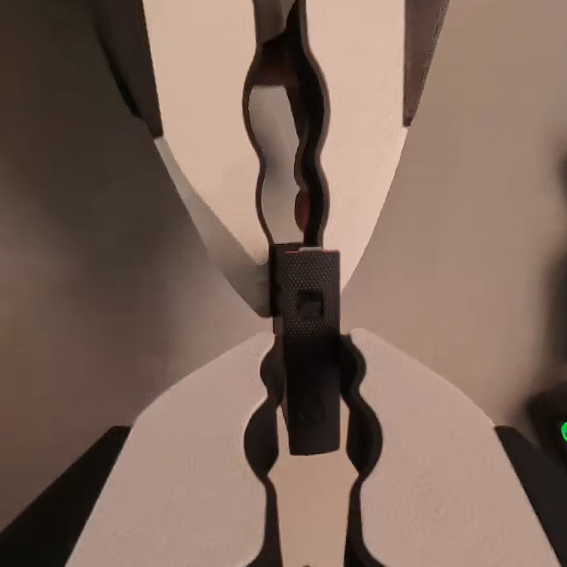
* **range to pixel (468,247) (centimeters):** 30.1
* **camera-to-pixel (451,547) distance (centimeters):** 6.6
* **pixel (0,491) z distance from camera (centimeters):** 19.1
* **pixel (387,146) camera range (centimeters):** 15.0
